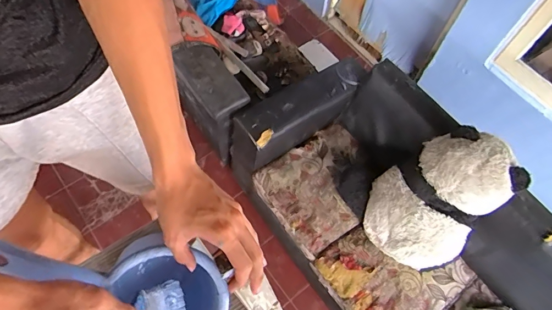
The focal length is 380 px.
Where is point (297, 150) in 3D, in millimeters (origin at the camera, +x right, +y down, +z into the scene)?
(108, -23, 1889)

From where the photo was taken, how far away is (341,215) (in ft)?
5.722

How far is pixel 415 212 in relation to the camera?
1.529 meters

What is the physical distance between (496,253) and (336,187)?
0.704 m

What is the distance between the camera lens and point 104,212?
208.4 cm

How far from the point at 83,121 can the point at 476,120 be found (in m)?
2.138

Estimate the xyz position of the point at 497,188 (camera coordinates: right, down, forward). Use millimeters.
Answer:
(832, 125, 1428)

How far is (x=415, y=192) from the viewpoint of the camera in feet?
5.194

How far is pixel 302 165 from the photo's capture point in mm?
1850

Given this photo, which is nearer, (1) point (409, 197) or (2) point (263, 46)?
(1) point (409, 197)

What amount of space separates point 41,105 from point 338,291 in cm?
141.6

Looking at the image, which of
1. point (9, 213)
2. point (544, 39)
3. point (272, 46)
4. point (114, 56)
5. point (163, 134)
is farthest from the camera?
point (272, 46)

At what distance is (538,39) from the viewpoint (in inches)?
67.37

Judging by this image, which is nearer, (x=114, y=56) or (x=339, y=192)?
(x=114, y=56)

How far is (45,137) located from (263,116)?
3.998 ft

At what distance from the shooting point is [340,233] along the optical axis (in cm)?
170.8

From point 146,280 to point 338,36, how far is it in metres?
2.451

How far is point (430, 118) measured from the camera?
1589mm

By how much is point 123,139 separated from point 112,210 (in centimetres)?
171.7

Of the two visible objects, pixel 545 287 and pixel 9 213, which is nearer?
pixel 9 213

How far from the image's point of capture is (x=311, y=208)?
5.560 feet

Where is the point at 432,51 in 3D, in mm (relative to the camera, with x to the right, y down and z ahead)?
(891, -590, 2168)

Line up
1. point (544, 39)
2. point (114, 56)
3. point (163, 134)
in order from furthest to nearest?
point (544, 39)
point (163, 134)
point (114, 56)
